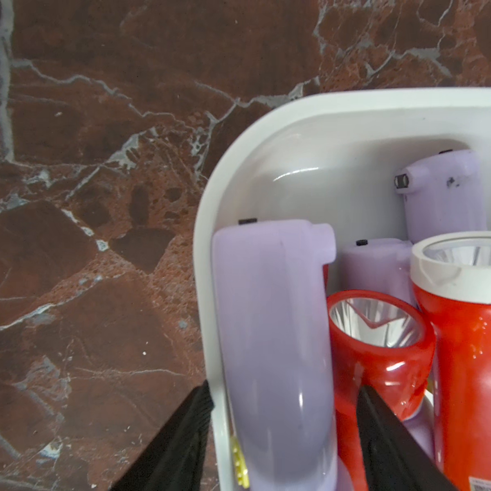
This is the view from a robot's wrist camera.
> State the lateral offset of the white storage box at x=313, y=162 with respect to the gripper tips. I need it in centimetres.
right: 1.6
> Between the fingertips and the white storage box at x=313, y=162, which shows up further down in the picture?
the fingertips
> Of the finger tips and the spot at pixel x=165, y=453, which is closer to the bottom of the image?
the spot at pixel x=165, y=453
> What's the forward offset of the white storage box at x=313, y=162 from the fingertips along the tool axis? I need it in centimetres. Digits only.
8.6
